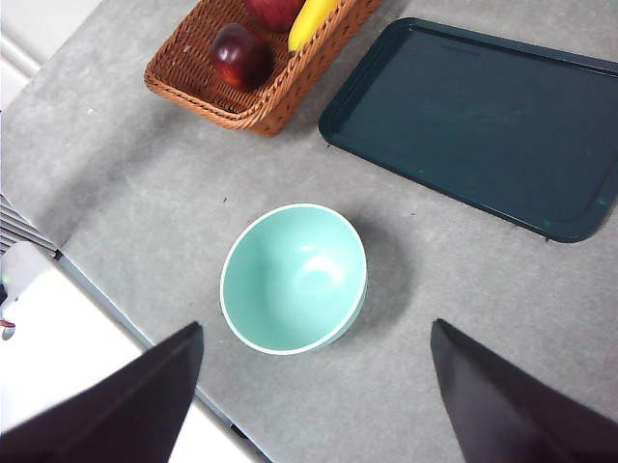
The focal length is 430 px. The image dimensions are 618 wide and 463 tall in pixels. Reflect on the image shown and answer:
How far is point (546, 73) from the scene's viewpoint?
0.382 metres

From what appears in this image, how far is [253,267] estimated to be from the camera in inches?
14.67

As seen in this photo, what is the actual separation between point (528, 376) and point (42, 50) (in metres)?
1.517

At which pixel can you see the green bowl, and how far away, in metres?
(294, 278), 0.384 metres

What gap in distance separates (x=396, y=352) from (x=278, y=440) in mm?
113

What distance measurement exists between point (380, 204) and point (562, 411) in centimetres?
32.0

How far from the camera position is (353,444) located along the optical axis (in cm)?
31.7

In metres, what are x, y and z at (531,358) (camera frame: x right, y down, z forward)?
(0.147, 0.088, 0.300)

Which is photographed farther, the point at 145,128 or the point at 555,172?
the point at 145,128

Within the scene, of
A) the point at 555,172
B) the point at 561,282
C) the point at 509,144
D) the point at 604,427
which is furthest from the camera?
the point at 509,144

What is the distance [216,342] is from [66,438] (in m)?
0.332

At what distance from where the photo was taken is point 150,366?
0.095 metres

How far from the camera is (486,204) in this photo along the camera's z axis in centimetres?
35.0

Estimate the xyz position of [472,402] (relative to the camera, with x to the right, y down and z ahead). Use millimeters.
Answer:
(34, 38, 96)

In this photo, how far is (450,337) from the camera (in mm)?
108

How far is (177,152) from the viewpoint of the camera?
51.2cm

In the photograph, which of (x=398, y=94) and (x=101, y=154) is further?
(x=101, y=154)

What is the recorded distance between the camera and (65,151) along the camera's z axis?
58.9 centimetres
